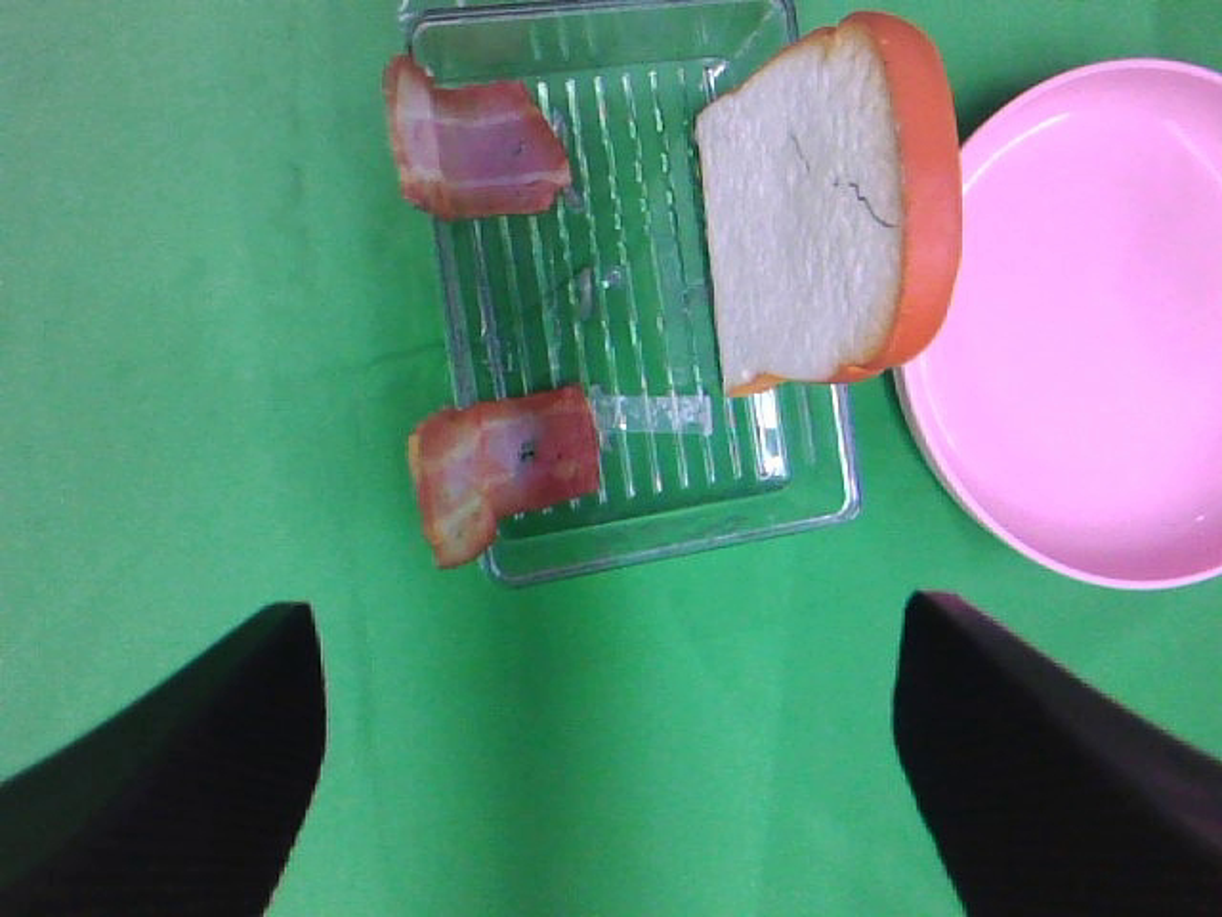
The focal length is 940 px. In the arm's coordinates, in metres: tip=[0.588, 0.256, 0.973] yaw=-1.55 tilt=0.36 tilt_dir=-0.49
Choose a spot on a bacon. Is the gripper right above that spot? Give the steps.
Bacon: at (478, 148)
Spot straight below the gripper: (493, 487)
Offset right in the picture ≈ -0.002 m
Offset up in the picture ≈ 0.118 m
Picture right, in the arm's axes = (cos(yaw), sin(yaw)) = (cos(-1.55), sin(-1.55)) = (0.021, -1.000)
Picture up, in the arm's axes = (-sin(yaw), cos(yaw)) = (1.000, 0.021)
Move = offset right × picture right + offset up × picture up = -0.002 × (0.021, -1.000) + 0.118 × (1.000, 0.021) = (0.118, 0.004) m
Target = tip + move = (0.588, 0.256) + (0.118, 0.004) = (0.706, 0.260) m
Length of the move = √(0.118² + 0.004²) = 0.118 m
Lined up (within 0.02 m)? 0.118 ≥ 0.02, so no
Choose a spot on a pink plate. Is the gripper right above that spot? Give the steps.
Pink plate: at (1062, 402)
Spot straight below the gripper: (493, 487)
Offset right in the picture ≈ 0.241 m
Offset up in the picture ≈ 0.028 m
Picture right, in the arm's axes = (cos(yaw), sin(yaw)) = (cos(-1.55), sin(-1.55)) = (0.021, -1.000)
Picture up, in the arm's axes = (-sin(yaw), cos(yaw)) = (1.000, 0.021)
Move = offset right × picture right + offset up × picture up = 0.241 × (0.021, -1.000) + 0.028 × (1.000, 0.021) = (0.033, -0.240) m
Target = tip + move = (0.588, 0.256) + (0.033, -0.240) = (0.621, 0.016) m
Length of the move = √(0.033² + (-0.240)²) = 0.242 m
Lined up (within 0.02 m)? 0.242 ≥ 0.02, so no
